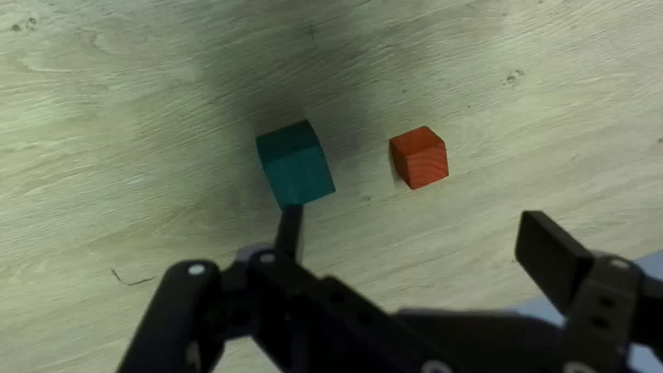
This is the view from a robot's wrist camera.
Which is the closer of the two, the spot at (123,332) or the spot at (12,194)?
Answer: spot at (12,194)
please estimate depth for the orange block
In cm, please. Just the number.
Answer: 36.4
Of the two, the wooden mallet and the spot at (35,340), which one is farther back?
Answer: No wooden mallet in view.
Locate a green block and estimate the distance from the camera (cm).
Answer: (300,170), 31.6 cm
